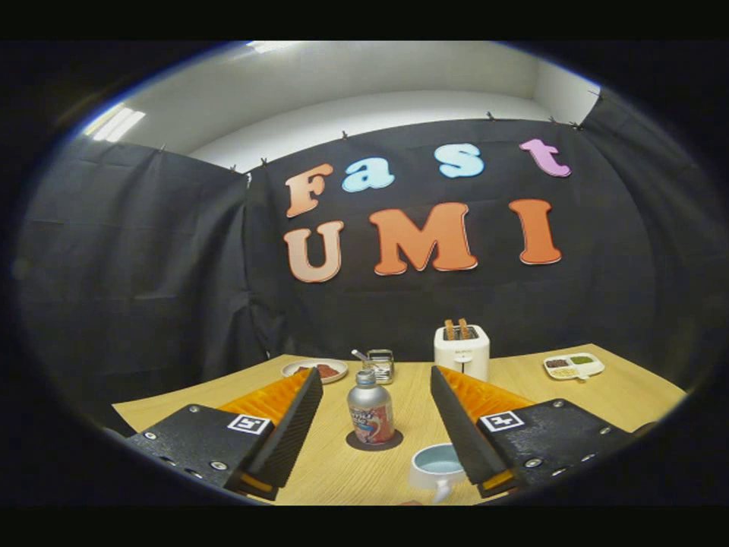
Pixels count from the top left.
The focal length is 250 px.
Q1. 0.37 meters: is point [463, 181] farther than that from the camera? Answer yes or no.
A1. Yes.

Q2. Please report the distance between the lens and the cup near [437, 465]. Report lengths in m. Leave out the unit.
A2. 0.232

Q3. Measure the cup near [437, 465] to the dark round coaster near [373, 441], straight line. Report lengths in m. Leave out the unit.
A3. 0.128

